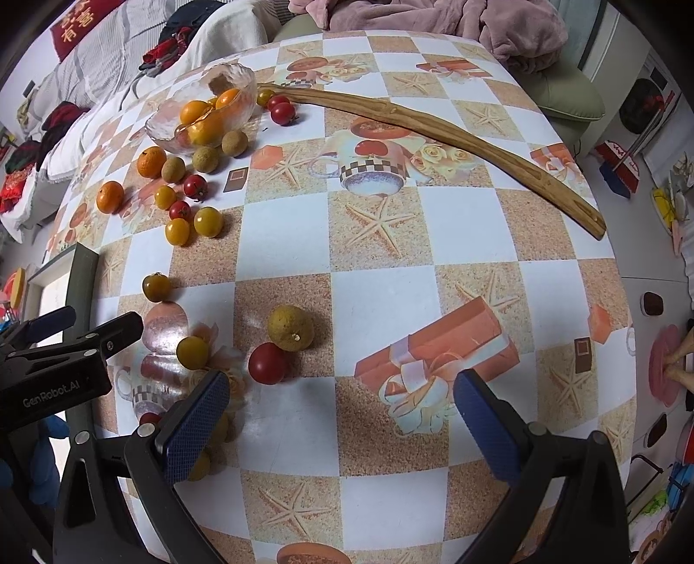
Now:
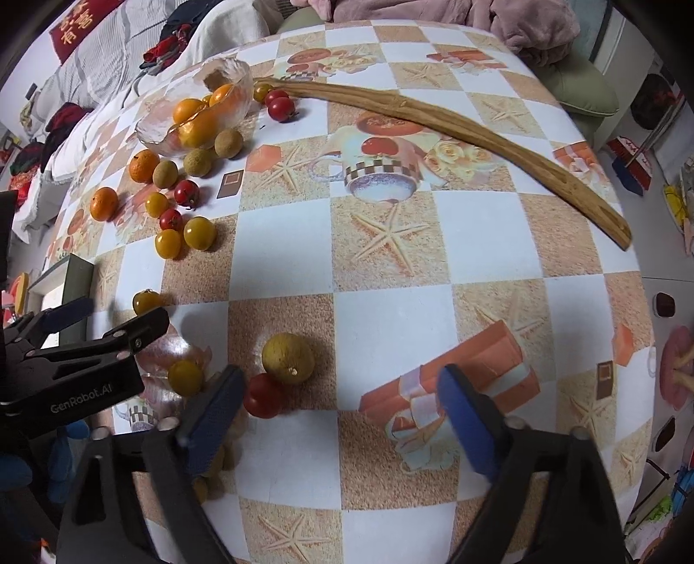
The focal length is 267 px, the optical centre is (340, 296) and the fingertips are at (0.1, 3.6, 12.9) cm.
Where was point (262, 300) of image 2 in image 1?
[266, 280]
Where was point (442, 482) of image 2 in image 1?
[433, 446]
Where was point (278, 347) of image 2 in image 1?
[283, 315]
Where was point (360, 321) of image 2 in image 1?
[354, 296]
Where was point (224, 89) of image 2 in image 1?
[231, 93]
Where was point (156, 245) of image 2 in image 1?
[166, 233]
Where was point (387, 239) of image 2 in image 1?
[378, 227]
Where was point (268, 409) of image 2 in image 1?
[271, 376]
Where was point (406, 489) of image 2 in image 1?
[400, 453]
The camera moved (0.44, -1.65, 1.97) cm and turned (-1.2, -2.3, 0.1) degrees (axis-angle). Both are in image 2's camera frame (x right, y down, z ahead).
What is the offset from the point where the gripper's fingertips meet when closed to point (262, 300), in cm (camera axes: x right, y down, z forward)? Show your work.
Match in image 1: (266, 280)
Lens distortion: small
Without the rotation = (266, 280) rotated by (1.2, 2.3, -0.1) degrees = (277, 275)
Parallax in y = 275 - 300 = -25 px
Pixels from centre = 275 - 296 = -21 px
Depth = (focal length * move down - pixels from centre * move ahead) / parallax = (267 * (-1.65) - (-21) * 1.97) / (-25) = (-440.55 - (-41.37)) / (-25) = -399.18 / (-25) = 16.0 cm
Right of the camera = (x - centre x) * depth / focal length = (262 - 340) * 16.0 / 267 = -4.7 cm
Down from the camera = (y - centre y) * depth / focal length = (300 - 296) * 16.0 / 267 = 0.2 cm
Offset = (right, down, depth) - fingertips = (-4.7, 0.2, 16.0) - (0.1, 3.6, 12.9) = (-4.8, -3.4, 3.1) cm
Would closing now pinch that exact spot? no
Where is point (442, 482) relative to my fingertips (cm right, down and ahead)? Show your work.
Match in image 1: (433, 446)
Lens distortion: too large to triangulate
Estimated depth ≈ 11.3 cm
Right of the camera ≈ 5.6 cm
Down from the camera ≈ 10.3 cm
Offset = (right, down, depth) - fingertips = (5.6, 10.3, 11.3) - (0.1, 3.6, 12.9) = (5.5, 6.7, -1.6) cm
Would closing now pinch that exact spot? no
